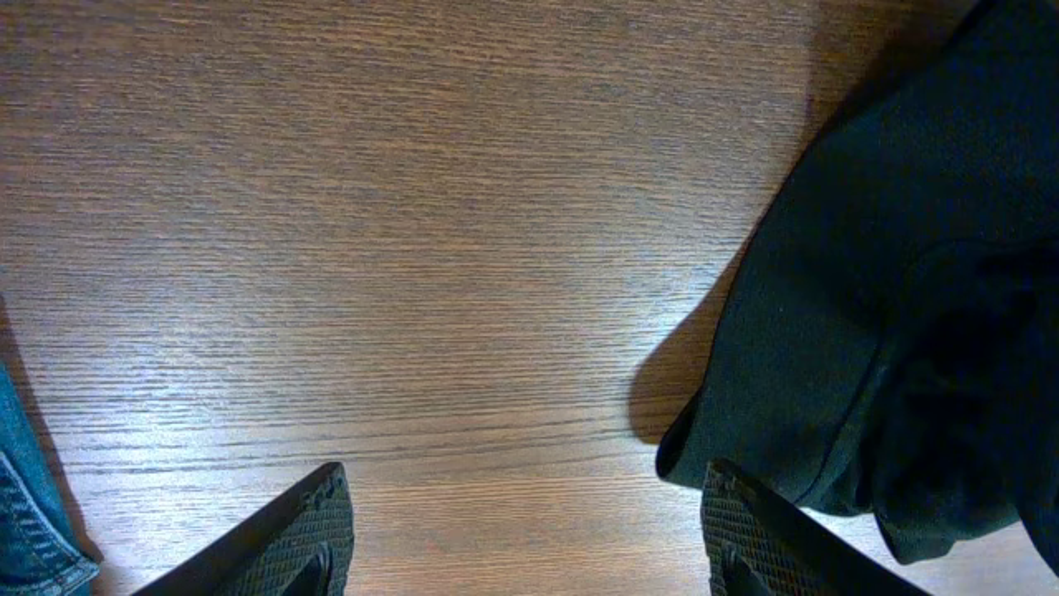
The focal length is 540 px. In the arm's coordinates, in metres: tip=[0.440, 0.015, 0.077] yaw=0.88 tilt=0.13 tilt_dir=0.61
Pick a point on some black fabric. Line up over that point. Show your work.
Black fabric: at (877, 398)
Spot straight below the gripper: (494, 279)
Offset right in the image ≈ 0.149 m
Offset up in the image ≈ -0.057 m
Image right, in the arm's axes = (cos(yaw), sin(yaw)) = (cos(0.88), sin(0.88)) = (0.637, 0.771)
Image up, in the arm's axes = (-sin(yaw), cos(yaw)) = (-0.771, 0.637)
Move = offset right * image right + offset up * image up = 0.149 * (0.637, 0.771) + (-0.057) * (-0.771, 0.637) = (0.139, 0.079) m
Target = tip + move = (0.440, 0.015) + (0.139, 0.079) = (0.579, 0.094) m
Length of the move = sqrt(0.139^2 + 0.079^2) = 0.160 m
Lined up already (within 0.02 m)? 0.160 >= 0.02, so no
